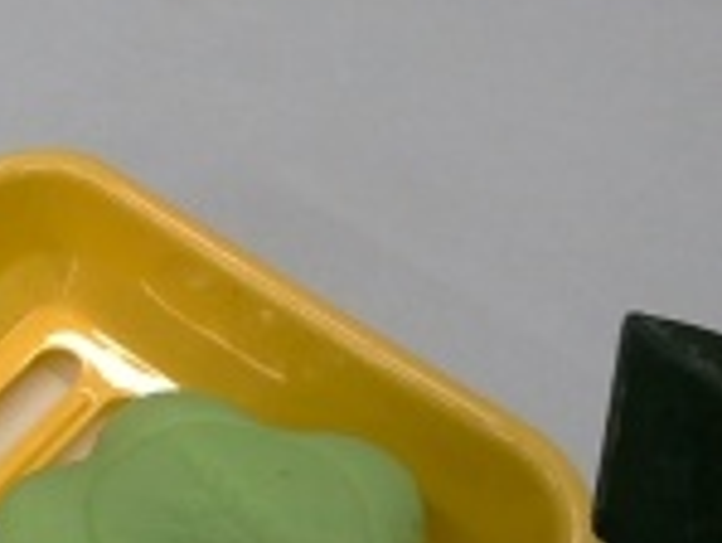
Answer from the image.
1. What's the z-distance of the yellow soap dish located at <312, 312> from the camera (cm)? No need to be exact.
18 centimetres.
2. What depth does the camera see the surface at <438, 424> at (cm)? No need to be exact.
17 centimetres.
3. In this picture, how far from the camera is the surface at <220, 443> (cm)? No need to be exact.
15 centimetres.
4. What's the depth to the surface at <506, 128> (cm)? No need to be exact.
26 centimetres.
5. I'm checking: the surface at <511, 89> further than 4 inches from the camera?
Yes.
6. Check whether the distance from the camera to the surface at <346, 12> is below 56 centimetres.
Yes.
